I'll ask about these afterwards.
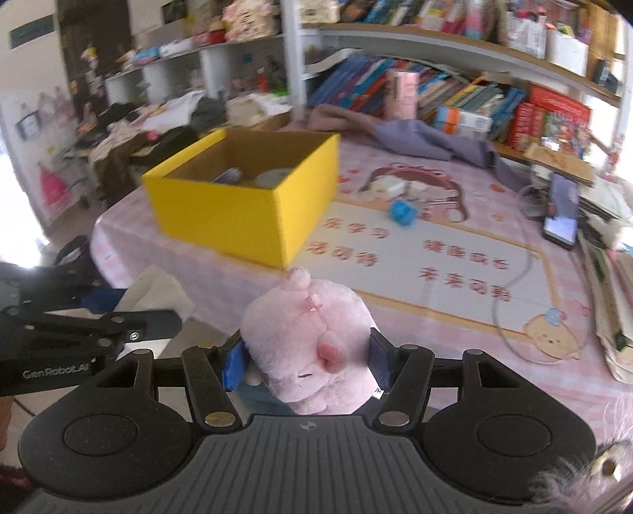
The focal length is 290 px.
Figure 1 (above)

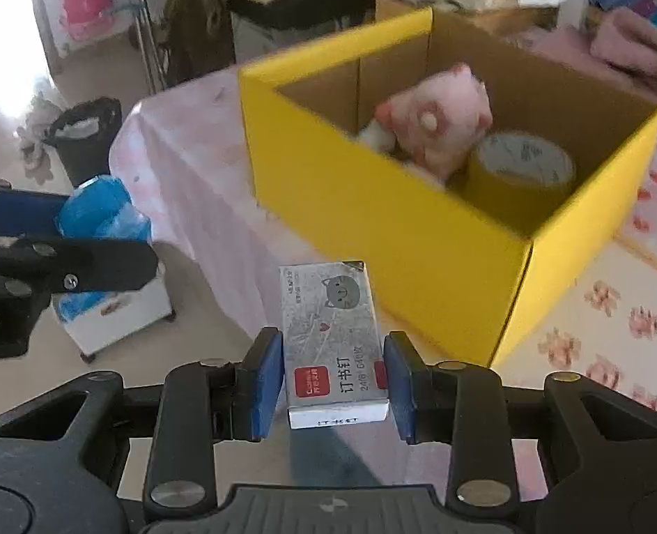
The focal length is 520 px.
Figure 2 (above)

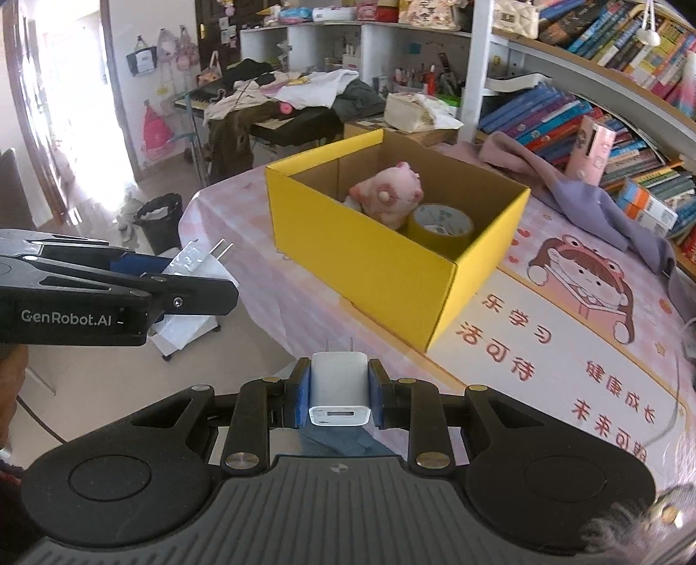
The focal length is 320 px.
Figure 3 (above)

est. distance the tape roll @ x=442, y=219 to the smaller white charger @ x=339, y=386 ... 0.356 m
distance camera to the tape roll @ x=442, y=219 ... 0.418 m
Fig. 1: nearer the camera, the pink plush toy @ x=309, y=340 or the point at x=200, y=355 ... The point at x=200, y=355
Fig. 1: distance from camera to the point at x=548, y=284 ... 0.338 m
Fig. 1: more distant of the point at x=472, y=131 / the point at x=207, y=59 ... The point at x=207, y=59
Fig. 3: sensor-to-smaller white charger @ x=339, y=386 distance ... 0.118 m
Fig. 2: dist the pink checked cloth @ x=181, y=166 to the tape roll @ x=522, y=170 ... 0.315 m
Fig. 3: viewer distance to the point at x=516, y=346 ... 0.315 m
